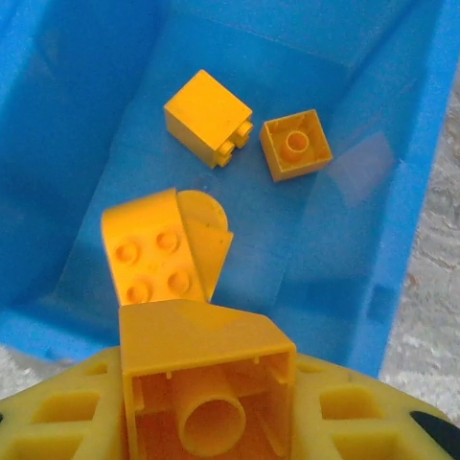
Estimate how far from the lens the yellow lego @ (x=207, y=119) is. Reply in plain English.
The depth of the yellow lego @ (x=207, y=119) is 0.205 meters.
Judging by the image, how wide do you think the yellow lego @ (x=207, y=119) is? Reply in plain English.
The width of the yellow lego @ (x=207, y=119) is 0.049 meters.
